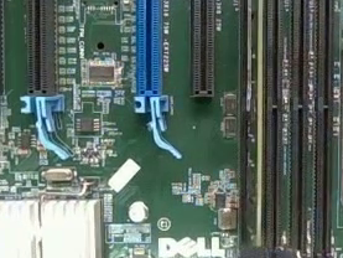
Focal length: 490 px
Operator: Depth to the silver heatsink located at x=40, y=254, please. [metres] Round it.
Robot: About 0.19m
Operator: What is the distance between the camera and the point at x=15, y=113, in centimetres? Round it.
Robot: About 20cm
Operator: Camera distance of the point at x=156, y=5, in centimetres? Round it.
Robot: About 19cm
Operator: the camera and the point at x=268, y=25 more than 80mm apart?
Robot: Yep
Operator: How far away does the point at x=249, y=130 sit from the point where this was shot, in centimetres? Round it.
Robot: About 19cm
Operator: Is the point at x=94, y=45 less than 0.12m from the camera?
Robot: Nope
